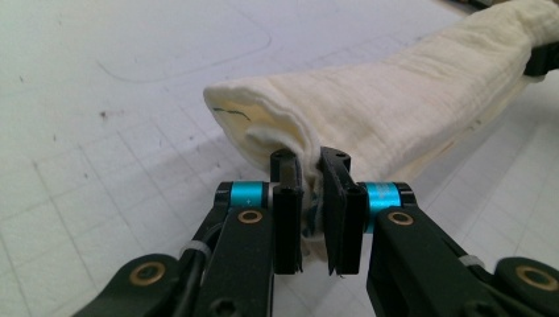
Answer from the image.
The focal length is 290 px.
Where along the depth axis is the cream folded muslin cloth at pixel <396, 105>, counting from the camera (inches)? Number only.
5.8
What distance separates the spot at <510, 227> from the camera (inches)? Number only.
6.6
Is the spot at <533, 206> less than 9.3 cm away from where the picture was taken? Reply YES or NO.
NO.
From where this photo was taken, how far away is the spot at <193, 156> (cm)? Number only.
15.5
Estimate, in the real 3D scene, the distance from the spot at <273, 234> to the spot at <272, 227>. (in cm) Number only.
0.5
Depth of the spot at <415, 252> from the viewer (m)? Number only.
0.058
